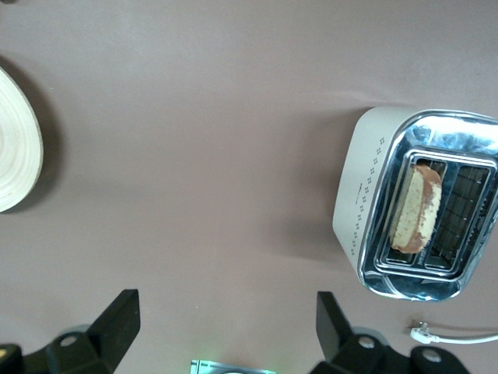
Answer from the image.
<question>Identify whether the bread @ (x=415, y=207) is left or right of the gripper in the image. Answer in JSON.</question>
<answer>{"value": "right"}</answer>
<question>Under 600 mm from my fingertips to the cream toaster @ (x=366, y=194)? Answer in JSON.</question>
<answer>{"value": true}</answer>
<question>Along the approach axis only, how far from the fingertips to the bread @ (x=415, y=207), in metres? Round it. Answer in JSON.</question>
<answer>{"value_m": 0.19}</answer>
